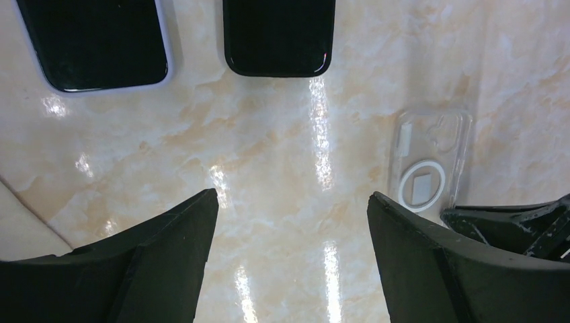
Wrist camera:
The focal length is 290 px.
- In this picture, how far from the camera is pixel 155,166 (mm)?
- about 213 millimeters
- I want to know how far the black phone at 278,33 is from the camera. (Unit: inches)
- about 7.7 inches
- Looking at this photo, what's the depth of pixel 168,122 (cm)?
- about 20.6 centimeters
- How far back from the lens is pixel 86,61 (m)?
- about 0.170 meters
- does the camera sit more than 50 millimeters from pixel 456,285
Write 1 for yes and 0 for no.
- 1
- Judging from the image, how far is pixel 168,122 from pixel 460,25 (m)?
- about 0.248 meters
